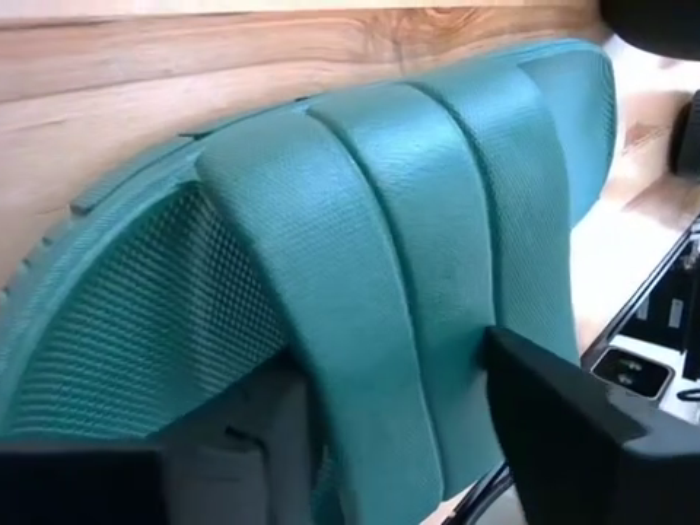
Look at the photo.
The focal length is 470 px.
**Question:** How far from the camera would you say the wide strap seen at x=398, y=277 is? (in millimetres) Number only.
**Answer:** 89

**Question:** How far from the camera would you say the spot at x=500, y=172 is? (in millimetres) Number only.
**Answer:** 97

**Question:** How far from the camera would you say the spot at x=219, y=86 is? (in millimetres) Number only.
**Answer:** 115

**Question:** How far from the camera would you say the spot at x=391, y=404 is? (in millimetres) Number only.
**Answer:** 93

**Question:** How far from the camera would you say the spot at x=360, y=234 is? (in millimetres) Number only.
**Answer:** 84

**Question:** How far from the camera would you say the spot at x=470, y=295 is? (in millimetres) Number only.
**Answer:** 98

